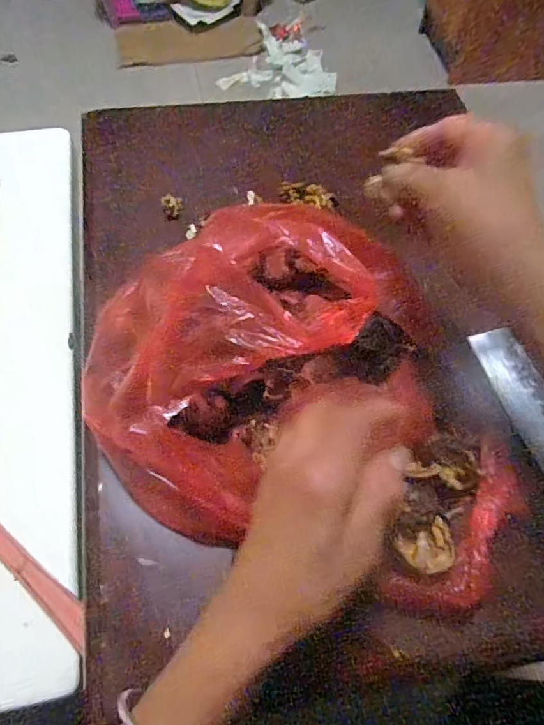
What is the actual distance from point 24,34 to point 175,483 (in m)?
1.822

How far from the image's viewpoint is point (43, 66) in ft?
5.074

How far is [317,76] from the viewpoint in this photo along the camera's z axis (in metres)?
1.451

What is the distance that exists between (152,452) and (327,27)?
1820 mm

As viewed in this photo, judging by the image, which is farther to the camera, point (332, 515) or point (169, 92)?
point (169, 92)

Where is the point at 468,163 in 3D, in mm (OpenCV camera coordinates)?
(111, -111, 279)

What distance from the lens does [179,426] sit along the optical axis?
0.993 ft

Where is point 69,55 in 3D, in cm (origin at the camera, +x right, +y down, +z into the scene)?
(-65.0, -96.9, 155.5)

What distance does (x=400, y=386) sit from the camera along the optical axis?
32.7 centimetres

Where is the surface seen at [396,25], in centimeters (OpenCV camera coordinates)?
(40.1, -108.0, 163.2)

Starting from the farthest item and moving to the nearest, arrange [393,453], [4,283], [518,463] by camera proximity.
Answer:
[4,283] > [518,463] > [393,453]

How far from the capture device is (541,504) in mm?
331

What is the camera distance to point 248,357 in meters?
0.228

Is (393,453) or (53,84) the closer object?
(393,453)

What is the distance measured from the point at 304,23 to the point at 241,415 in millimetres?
1781

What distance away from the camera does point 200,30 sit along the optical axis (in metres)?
1.640

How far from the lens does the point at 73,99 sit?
154.0cm

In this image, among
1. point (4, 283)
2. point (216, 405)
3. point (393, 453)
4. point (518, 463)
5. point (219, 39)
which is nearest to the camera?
point (393, 453)

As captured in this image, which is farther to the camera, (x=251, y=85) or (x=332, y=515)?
(x=251, y=85)

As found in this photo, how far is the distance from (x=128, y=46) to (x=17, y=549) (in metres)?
1.767

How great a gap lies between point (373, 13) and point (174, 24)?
0.648 meters

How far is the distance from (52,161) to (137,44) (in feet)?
4.333

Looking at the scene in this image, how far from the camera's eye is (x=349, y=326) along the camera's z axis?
237 millimetres
